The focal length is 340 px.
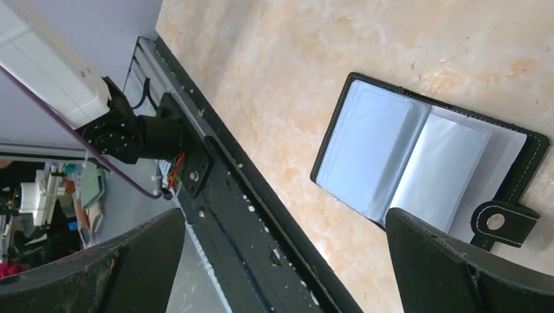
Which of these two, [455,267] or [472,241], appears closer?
[455,267]

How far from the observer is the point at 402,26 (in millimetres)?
262

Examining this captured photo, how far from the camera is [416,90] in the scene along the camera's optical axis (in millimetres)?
249

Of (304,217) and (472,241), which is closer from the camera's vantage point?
(472,241)

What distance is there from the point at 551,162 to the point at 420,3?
145mm

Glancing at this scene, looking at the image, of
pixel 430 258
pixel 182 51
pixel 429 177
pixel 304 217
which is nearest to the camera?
pixel 430 258

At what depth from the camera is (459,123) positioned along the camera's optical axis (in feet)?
0.702

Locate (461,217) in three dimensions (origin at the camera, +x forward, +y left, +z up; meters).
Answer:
(0.205, -0.116, -0.038)

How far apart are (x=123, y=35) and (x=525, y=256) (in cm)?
74.2

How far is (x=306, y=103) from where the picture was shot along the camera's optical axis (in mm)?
336

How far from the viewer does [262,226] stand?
373mm

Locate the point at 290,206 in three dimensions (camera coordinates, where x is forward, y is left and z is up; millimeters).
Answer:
(343, -14, -51)

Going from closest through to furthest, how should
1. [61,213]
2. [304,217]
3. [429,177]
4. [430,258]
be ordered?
[430,258], [429,177], [304,217], [61,213]

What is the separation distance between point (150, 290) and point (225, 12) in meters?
0.427

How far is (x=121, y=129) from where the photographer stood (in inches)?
16.97

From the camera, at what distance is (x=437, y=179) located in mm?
222

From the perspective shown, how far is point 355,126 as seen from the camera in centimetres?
27.6

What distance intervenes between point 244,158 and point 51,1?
484 millimetres

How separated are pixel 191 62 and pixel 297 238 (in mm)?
335

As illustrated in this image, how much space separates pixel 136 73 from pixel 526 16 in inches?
26.46

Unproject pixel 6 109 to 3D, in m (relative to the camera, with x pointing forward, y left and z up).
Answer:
(0.665, 0.511, 0.089)

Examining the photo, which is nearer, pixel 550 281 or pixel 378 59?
pixel 550 281

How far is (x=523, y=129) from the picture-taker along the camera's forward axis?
0.623 ft
